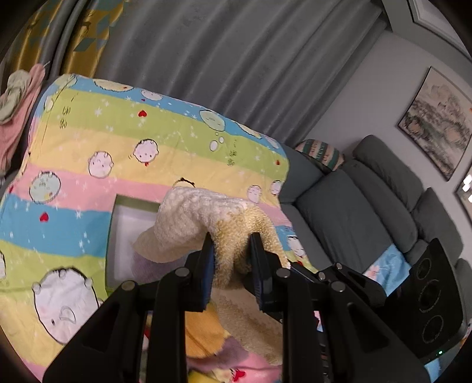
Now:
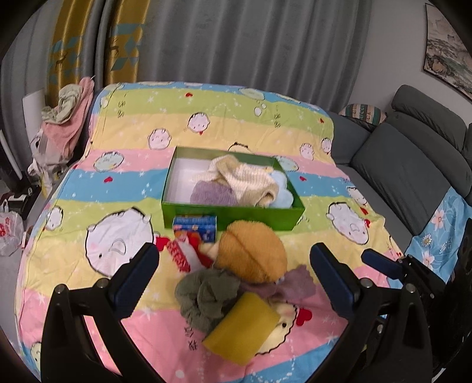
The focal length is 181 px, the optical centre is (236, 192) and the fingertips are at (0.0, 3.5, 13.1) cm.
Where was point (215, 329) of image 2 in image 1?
out of view
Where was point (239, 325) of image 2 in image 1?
out of view
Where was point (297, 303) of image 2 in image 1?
[233, 367]
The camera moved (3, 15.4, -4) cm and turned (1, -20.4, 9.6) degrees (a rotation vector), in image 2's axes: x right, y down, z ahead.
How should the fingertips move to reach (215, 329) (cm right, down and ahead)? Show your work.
Match in image 1: out of view, so can't triangulate
Depth by eye ≈ 16.4 cm
Right of the camera ≈ -2.4 cm
Down from the camera ≈ 15.8 cm
From the fingertips = (right, down, depth) - fingertips = (-2.4, 15.8, 16.4) - (0.0, 3.5, 13.1) = (-2.4, 12.3, 3.3) cm
Is that point where the fingertips would close? no
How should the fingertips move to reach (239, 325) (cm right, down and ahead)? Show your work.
Match in image 1: out of view, so can't triangulate
Depth by eye ≈ 16.6 cm
Right of the camera ≈ 0.4 cm
Down from the camera ≈ 15.1 cm
From the fingertips = (right, down, depth) - fingertips = (0.4, 15.1, 16.6) - (0.0, 3.5, 13.1) = (0.4, 11.6, 3.5) cm
Is that point where the fingertips would close? no
